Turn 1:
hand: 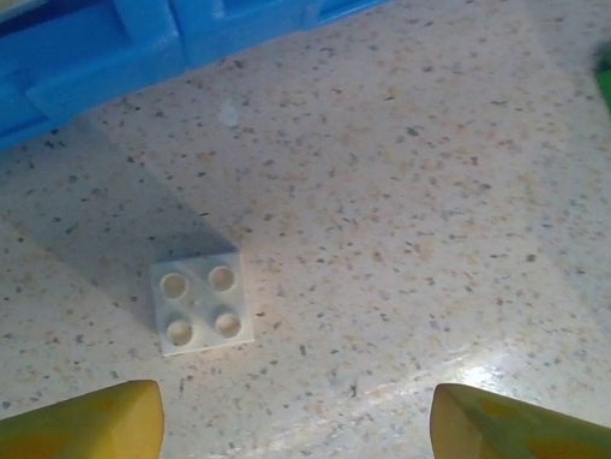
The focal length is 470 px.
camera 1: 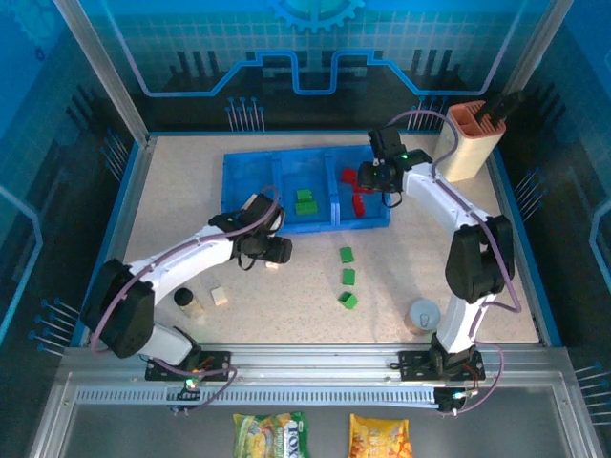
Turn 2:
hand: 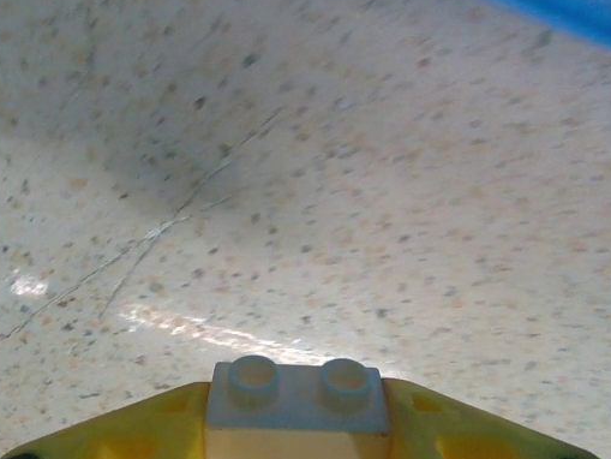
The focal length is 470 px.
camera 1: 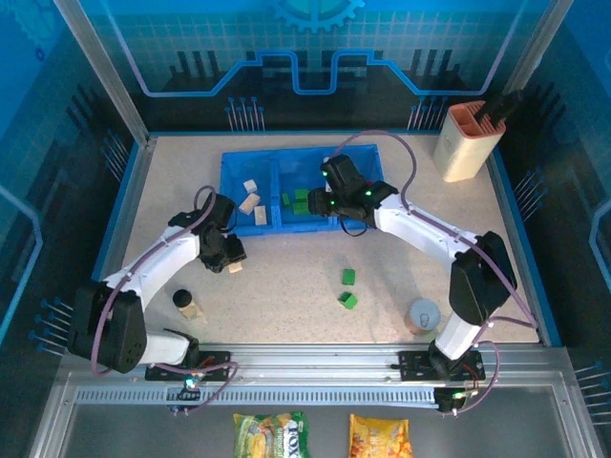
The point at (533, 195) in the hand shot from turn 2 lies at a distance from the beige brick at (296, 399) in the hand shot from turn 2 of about 13 centimeters.
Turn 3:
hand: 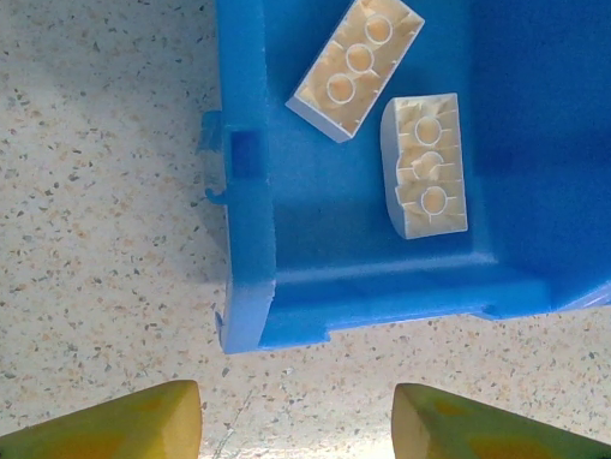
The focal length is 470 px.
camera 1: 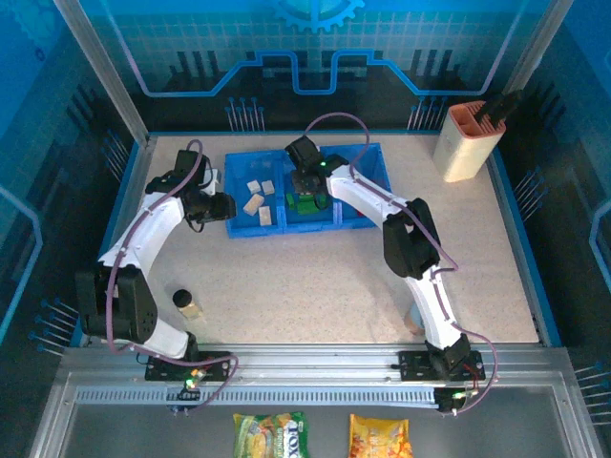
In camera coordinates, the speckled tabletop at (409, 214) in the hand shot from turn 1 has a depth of 19 centimeters.
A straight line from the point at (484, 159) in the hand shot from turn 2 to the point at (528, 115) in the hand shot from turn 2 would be 2 centimeters long.
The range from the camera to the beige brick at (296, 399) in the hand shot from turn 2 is 8 centimeters.
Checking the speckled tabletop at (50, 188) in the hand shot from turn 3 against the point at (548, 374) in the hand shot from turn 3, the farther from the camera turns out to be the point at (548, 374) in the hand shot from turn 3.
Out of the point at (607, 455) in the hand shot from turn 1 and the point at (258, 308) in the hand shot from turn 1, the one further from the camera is the point at (258, 308) in the hand shot from turn 1.
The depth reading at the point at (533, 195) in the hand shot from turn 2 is 17 centimeters.
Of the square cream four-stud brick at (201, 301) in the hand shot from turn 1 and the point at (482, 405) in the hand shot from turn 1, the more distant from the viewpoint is the square cream four-stud brick at (201, 301) in the hand shot from turn 1.
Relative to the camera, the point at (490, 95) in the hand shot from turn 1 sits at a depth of 20 centimeters.
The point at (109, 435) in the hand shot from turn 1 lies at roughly 7 centimeters from the camera.
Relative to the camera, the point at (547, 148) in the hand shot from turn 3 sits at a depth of 18 centimeters.
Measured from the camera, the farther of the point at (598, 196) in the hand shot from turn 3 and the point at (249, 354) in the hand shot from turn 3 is the point at (249, 354) in the hand shot from turn 3.
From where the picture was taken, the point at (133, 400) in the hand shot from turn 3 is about 8 centimeters away.
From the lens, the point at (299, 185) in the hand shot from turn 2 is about 15 centimeters away.
